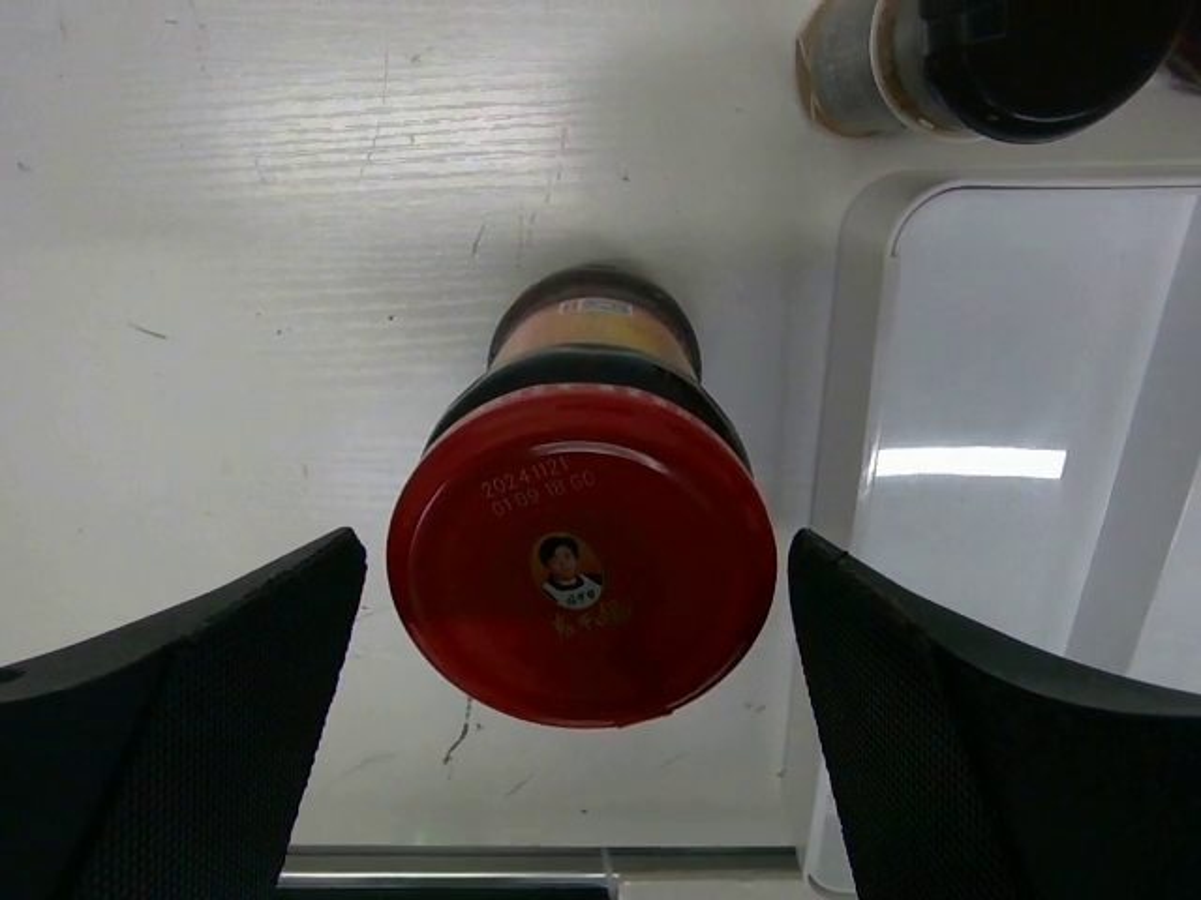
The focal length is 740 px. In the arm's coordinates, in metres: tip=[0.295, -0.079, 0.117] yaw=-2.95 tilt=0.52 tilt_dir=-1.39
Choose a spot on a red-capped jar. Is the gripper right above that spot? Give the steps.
Red-capped jar: at (582, 544)
Going straight down, the gripper lands at: (570, 539)
Gap right in the picture ~ 0.003 m
Gap up in the picture ~ 0.013 m
Picture right, in the arm's axes = (cos(yaw), sin(yaw)) = (cos(-2.95), sin(-2.95)) = (-0.982, -0.190)
Picture up, in the arm's axes = (-sin(yaw), cos(yaw)) = (0.190, -0.982)
Move = gap right * picture right + gap up * picture up = 0.003 * (-0.982, -0.190) + 0.013 * (0.190, -0.982) = (0.000, -0.013) m
Goal = tip + move = (0.295, -0.079) + (0.000, -0.013) = (0.295, -0.092) m
Length of the move = sqrt(0.000**2 + (-0.013)**2) = 0.013 m
Lined up (within 0.02 m)? 0.013 < 0.02, so yes
